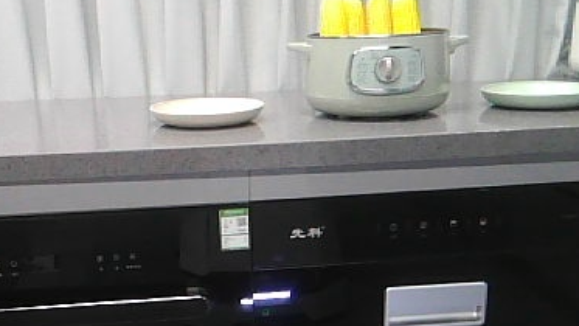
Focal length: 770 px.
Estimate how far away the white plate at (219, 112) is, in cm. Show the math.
True span ~ 17.6 cm
Edge pixels: (151, 112), (258, 112)
Span in pixels = 258 - 151 = 107 px
Depth = focal length * true span / span in pixels = 770 * 17.6 / 107 = 126.7 cm
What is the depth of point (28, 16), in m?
1.678
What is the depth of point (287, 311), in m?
1.209
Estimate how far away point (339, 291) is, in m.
1.207
